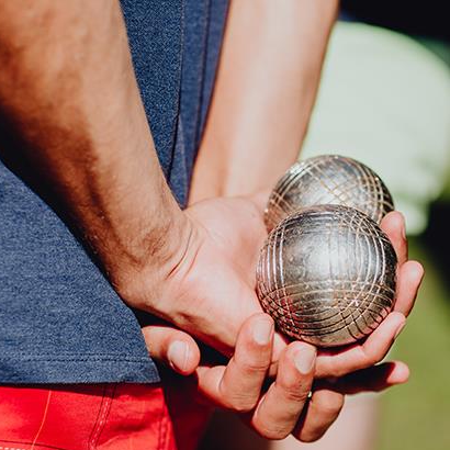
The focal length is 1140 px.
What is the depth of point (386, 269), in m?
0.605
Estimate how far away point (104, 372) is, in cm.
58.2
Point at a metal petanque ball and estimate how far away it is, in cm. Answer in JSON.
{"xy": [327, 276], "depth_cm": 59.6}
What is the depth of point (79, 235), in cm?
56.7
